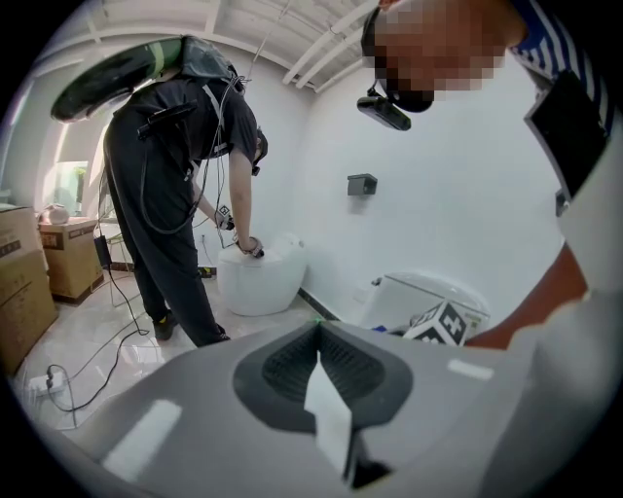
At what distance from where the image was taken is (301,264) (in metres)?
1.086

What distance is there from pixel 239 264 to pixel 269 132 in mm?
1524

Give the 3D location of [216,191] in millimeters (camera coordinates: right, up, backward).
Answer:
(-988, 601, -1283)

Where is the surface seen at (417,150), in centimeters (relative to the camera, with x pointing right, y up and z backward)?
(59.4, 57.1, -64.0)

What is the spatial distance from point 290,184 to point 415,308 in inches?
66.72

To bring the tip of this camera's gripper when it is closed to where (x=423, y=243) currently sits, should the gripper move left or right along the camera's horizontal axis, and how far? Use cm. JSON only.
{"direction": "right", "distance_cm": 55.5}

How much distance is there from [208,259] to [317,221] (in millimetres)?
1214

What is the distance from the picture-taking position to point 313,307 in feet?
4.052

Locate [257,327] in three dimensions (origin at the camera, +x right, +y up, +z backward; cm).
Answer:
(-37.4, -52.2, -88.2)

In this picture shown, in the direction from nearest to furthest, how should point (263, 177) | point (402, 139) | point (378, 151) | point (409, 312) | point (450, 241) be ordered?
point (409, 312) < point (450, 241) < point (402, 139) < point (378, 151) < point (263, 177)

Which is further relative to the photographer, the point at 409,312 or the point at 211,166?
the point at 211,166

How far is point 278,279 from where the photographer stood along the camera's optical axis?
98.1 cm

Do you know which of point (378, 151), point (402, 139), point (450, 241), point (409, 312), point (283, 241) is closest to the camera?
point (409, 312)

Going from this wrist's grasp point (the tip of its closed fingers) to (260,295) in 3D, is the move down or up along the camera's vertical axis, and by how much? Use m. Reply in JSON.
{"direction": "down", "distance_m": 0.258}

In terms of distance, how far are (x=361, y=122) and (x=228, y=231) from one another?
1628 millimetres

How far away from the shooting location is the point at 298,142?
1.582m

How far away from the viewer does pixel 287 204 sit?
1.682 m

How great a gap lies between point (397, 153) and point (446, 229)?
21.26 inches

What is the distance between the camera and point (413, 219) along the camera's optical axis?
0.688m

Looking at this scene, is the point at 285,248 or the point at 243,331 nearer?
the point at 243,331

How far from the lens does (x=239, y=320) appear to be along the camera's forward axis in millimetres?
903

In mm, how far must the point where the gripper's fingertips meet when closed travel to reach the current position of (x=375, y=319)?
461

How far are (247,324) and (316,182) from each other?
52.27 inches

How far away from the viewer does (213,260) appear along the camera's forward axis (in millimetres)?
1403

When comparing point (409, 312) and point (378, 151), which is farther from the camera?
point (378, 151)

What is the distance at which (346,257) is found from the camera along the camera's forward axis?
103.5 centimetres

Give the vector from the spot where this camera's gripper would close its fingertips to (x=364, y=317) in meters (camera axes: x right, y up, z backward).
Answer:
(0.181, -0.198, -0.387)
